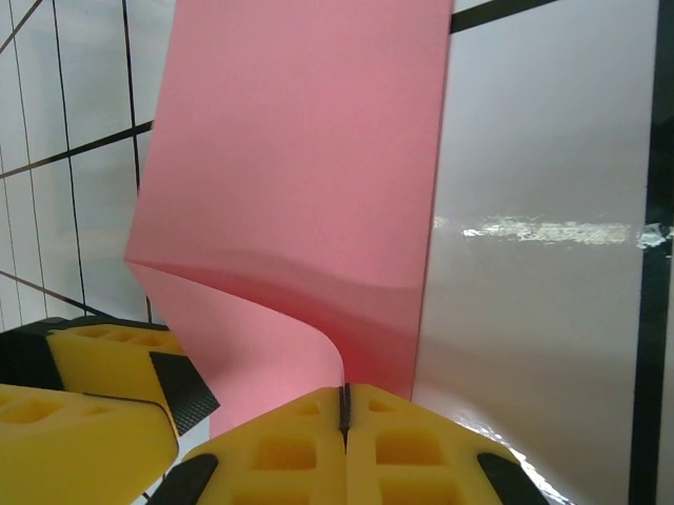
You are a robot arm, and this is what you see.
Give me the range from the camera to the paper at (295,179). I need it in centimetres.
Estimated at 12.3 cm.
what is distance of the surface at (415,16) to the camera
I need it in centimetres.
It's about 9.4 cm away.
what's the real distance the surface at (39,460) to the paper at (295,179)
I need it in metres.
It's about 0.090 m.
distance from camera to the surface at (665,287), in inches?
The surface at (665,287) sits about 2.7 in away.
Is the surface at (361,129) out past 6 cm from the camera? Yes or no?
Yes.
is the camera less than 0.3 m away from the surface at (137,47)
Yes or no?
Yes.
